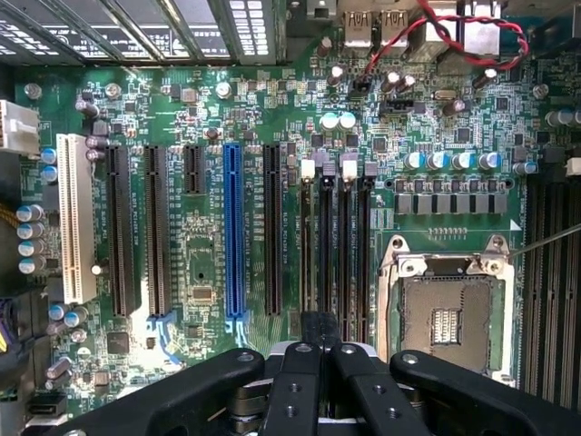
Along the camera's viewing axis, the empty processor socket at pixel (449, 313) is 20.0 cm out.
Comparing the surface at (394, 408) and the surface at (320, 53), the more distant object is the surface at (320, 53).
The motherboard at pixel (210, 273) sits 19.8 cm from the camera.
The distance between the lens and the surface at (254, 277) is 19.8 cm.
